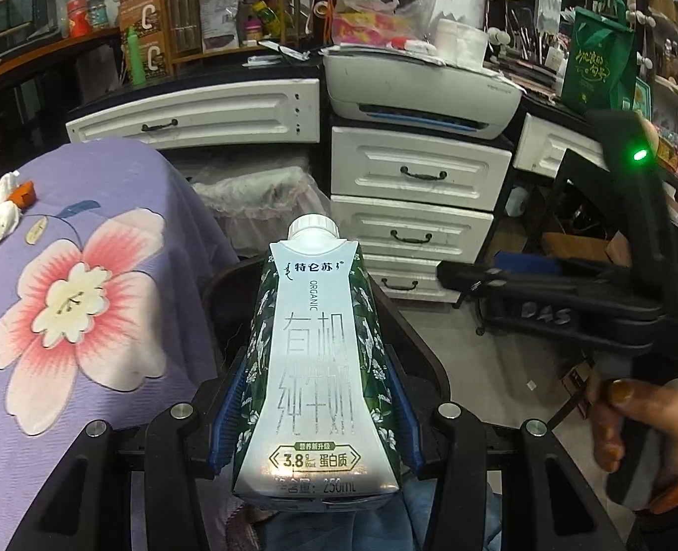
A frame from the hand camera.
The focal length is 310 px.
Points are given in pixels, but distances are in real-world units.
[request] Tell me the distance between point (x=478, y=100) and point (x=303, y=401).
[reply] Approximately 63 cm.
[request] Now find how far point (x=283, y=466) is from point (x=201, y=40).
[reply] About 107 cm apart.
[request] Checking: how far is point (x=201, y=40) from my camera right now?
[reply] Close to 67 cm.
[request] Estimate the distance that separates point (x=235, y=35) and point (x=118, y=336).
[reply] 85 cm or so.
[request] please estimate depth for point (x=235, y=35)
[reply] Estimated at 60 cm.
